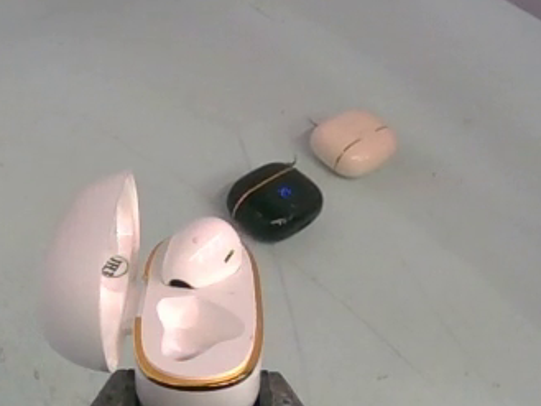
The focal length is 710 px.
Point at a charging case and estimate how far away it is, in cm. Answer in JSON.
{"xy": [112, 301], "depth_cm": 12.0}
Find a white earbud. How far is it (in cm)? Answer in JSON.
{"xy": [204, 252], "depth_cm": 13.8}
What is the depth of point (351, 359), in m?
0.359
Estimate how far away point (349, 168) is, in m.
0.437
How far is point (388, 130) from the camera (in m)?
0.456
